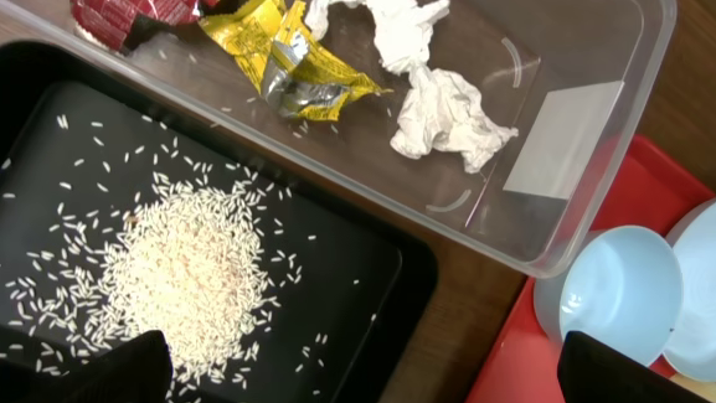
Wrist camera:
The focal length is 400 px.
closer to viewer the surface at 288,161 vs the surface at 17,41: surface at 17,41
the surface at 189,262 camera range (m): 0.258
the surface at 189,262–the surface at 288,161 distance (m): 0.090
